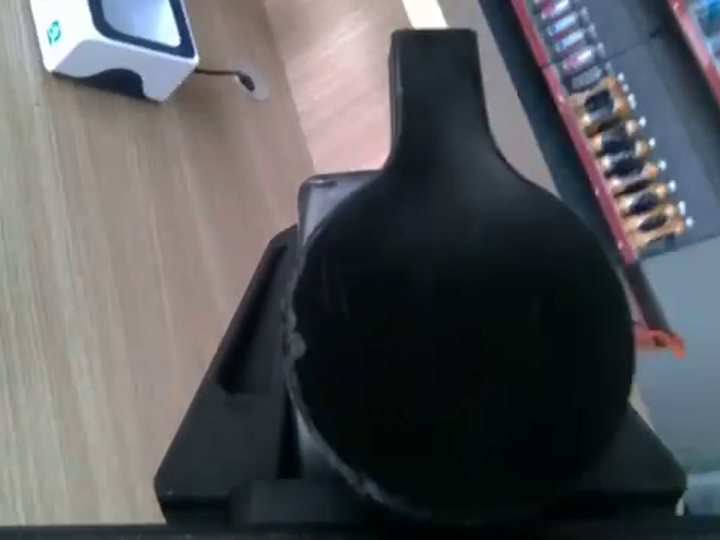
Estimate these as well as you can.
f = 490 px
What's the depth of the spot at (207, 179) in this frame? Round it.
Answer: Approx. 0.51 metres.
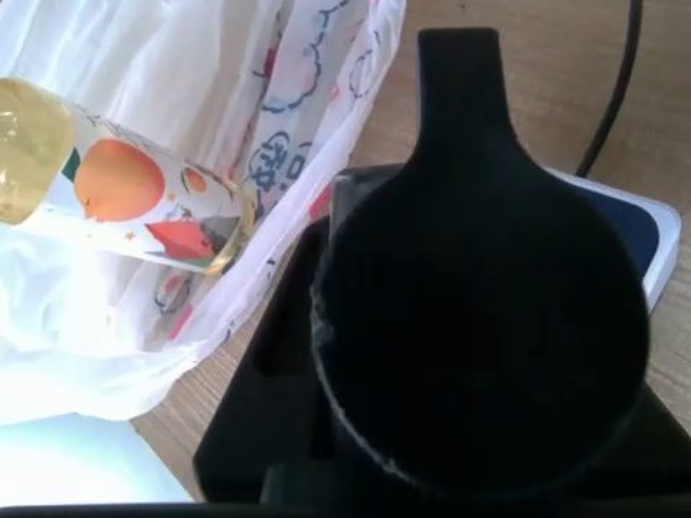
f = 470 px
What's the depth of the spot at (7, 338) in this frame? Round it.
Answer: Approx. 0.28 metres.
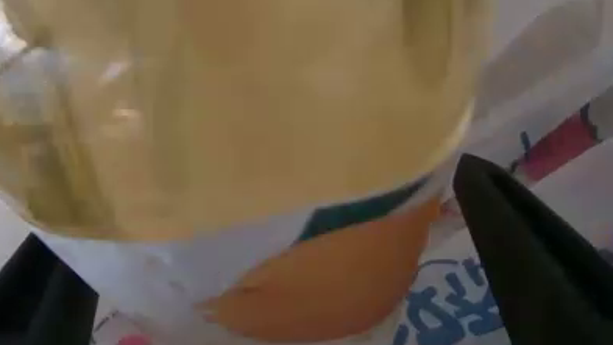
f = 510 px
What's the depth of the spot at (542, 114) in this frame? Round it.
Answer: Approx. 0.20 metres.
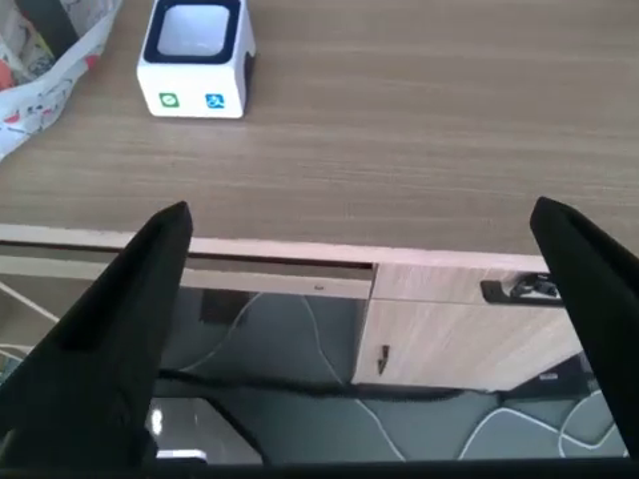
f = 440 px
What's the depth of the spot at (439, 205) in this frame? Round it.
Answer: Approx. 0.40 metres.
